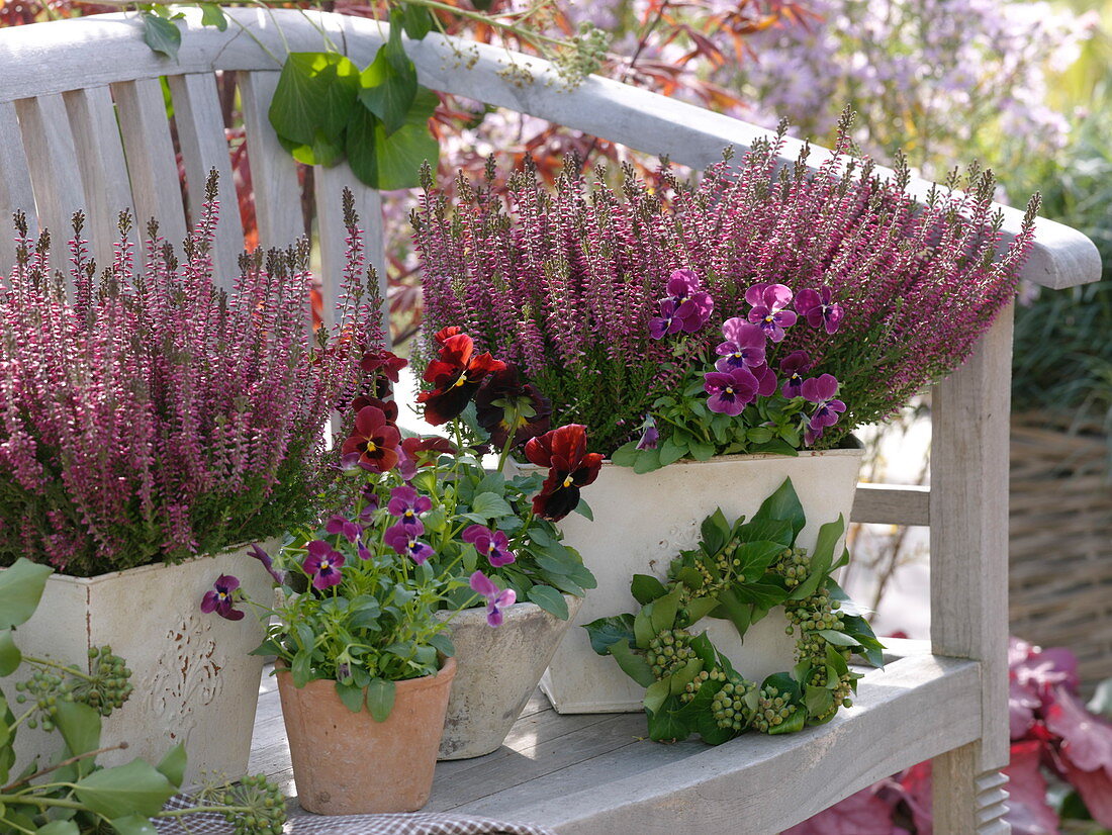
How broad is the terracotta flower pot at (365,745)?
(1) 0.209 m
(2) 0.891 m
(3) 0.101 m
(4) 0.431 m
3
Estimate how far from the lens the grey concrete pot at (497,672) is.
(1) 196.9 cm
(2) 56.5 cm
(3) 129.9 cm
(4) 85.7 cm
3
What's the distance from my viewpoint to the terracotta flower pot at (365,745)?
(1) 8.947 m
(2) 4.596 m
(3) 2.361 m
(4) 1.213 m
4
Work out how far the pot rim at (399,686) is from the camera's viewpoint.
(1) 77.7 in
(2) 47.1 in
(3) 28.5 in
2
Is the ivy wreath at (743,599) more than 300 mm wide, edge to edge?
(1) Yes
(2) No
2
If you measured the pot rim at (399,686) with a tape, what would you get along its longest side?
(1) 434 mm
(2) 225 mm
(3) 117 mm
3
